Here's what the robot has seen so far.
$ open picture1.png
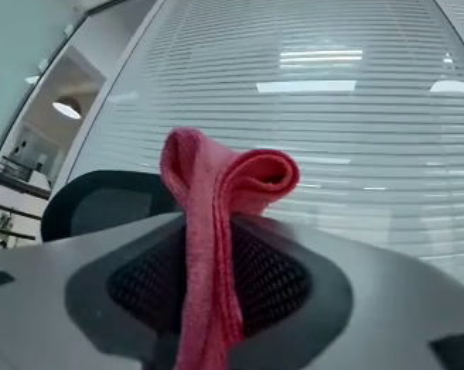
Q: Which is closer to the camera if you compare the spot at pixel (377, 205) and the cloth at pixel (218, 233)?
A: The cloth at pixel (218, 233).
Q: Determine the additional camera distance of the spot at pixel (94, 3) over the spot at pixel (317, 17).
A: Roughly 20 inches.
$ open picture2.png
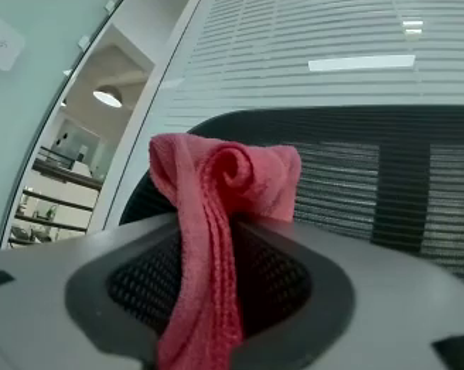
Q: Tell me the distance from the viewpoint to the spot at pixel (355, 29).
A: Roughly 12 inches.
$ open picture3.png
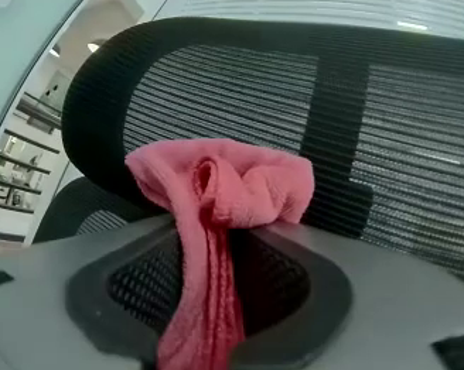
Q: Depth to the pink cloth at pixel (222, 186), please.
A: Roughly 4 inches.
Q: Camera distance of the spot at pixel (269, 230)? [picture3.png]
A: Roughly 4 inches.
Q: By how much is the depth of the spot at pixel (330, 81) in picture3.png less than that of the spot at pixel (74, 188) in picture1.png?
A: 7 inches.
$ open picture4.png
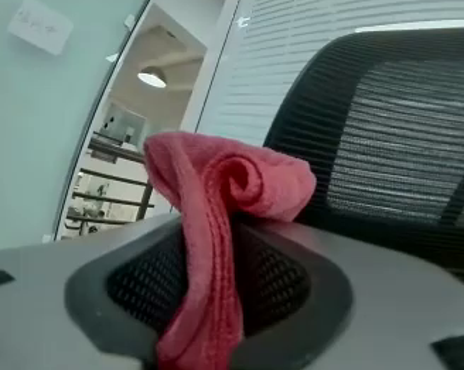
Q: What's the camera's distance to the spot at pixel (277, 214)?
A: Roughly 4 inches.
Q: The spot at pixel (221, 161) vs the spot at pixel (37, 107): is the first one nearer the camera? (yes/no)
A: Yes.
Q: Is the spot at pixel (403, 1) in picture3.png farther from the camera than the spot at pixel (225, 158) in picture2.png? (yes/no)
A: Yes.
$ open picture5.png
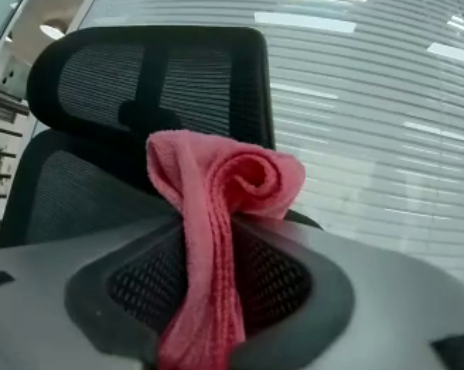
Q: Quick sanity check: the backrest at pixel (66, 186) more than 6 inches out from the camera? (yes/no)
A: Yes.
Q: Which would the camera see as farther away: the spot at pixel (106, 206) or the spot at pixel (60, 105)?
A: The spot at pixel (106, 206).
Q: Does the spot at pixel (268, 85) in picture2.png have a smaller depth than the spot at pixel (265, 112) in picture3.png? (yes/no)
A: No.
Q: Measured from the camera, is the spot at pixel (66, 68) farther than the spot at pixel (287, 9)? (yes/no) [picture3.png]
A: Yes.
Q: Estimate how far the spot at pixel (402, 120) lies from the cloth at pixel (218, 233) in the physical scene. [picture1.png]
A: Roughly 18 inches.
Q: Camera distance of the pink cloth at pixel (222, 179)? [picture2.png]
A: Roughly 4 inches.
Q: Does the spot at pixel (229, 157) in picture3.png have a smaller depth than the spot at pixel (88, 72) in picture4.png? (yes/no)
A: Yes.
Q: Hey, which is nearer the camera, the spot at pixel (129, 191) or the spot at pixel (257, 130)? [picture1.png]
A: The spot at pixel (129, 191).
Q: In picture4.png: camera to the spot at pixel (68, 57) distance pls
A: Roughly 30 inches.
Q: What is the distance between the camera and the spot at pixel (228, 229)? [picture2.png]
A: Roughly 4 inches.
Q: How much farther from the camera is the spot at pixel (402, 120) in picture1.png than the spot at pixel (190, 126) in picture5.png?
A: 7 inches.
